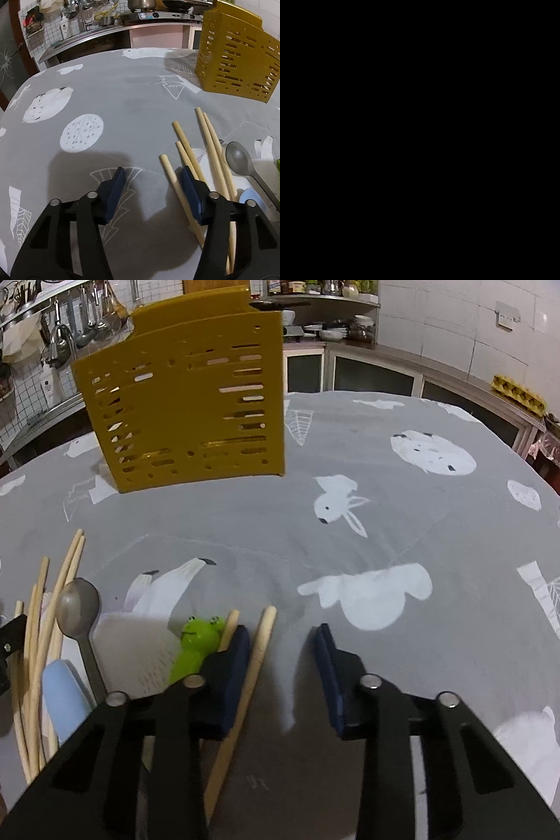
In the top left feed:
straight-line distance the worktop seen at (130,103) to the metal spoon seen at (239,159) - 14.9 centimeters
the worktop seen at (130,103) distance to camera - 17.5 centimeters
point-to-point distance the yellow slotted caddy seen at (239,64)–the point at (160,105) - 13.8 centimeters
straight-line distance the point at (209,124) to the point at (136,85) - 12.3 centimeters
